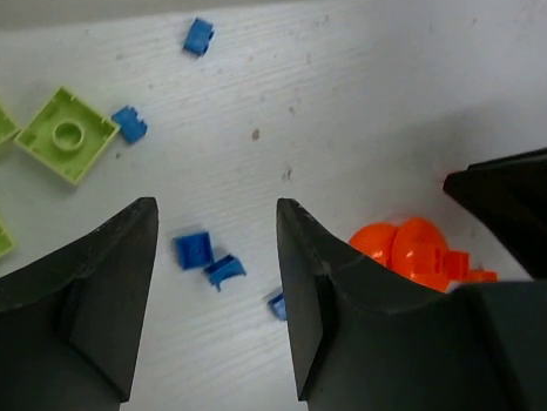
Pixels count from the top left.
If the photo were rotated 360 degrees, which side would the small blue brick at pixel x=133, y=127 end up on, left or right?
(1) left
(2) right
1

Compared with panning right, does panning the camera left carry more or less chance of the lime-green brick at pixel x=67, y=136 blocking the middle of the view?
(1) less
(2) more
2

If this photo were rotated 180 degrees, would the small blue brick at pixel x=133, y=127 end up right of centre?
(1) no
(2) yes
2

